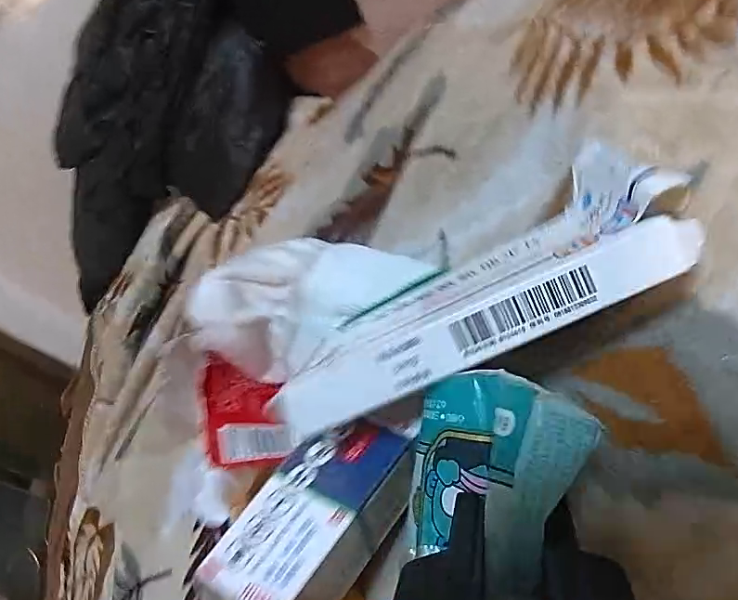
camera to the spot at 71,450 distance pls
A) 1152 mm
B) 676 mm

B

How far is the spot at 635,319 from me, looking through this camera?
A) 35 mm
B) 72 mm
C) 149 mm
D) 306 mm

C

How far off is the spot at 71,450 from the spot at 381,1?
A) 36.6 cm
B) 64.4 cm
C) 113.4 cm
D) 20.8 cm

B

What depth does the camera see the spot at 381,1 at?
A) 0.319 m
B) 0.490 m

B

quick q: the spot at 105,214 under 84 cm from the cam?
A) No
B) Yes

B

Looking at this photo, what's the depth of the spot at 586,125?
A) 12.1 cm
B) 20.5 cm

B

